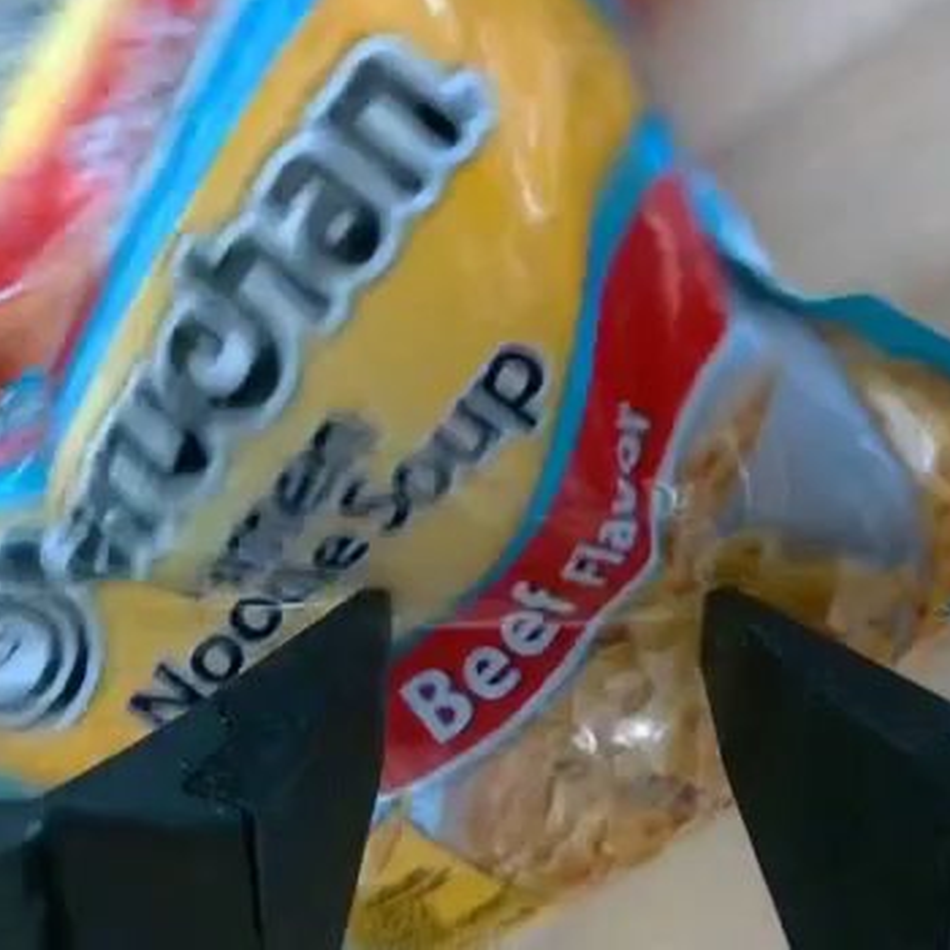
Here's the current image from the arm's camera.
The blue-bordered yellow beef-flavour packet at pixel (430, 381) lies to the gripper's left.
The up/down move of the end effector in its own frame that lines it up with the blue-bordered yellow beef-flavour packet at pixel (430, 381) is 34 millimetres up.
